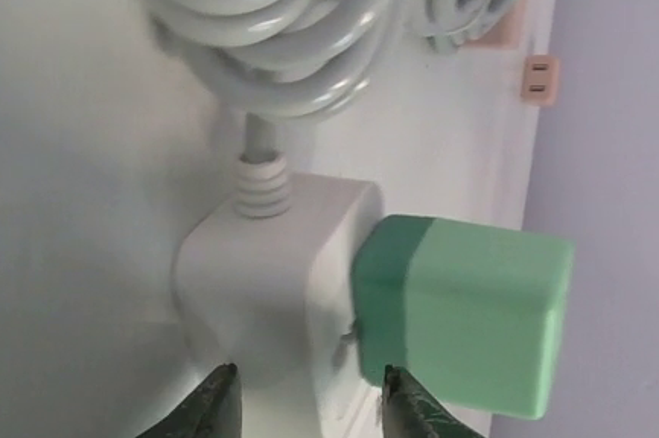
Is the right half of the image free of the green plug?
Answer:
No.
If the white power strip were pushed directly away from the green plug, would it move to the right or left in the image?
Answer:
Left.
